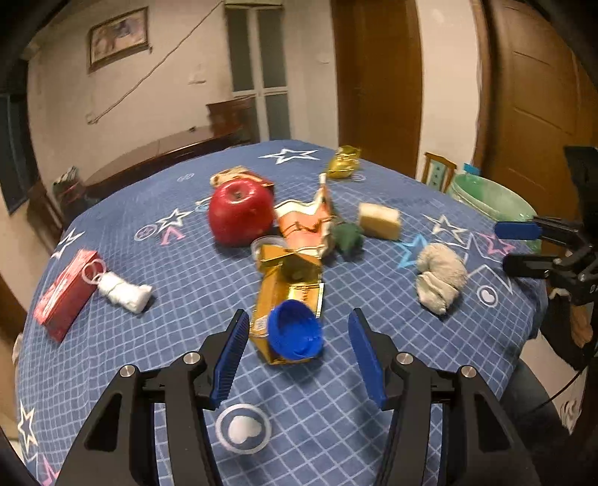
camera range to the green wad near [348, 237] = 0.216 m
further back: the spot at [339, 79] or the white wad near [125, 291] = the spot at [339, 79]
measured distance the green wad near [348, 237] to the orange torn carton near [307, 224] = 0.042 m
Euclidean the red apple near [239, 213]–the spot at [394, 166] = 1.994 m
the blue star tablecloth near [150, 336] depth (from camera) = 0.151 m
